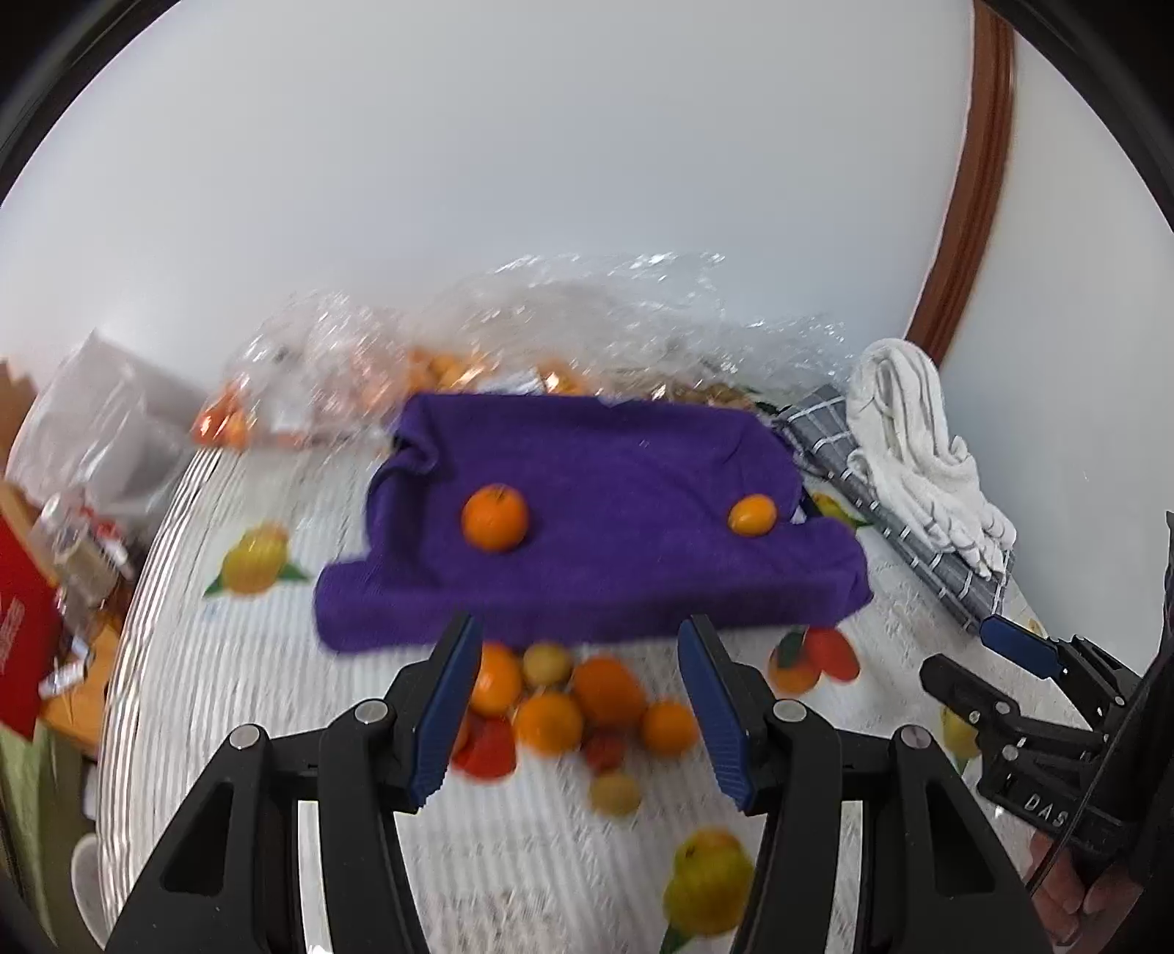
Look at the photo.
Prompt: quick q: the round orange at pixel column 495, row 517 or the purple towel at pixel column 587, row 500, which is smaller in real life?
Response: round orange

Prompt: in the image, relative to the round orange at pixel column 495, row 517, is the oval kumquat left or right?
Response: right

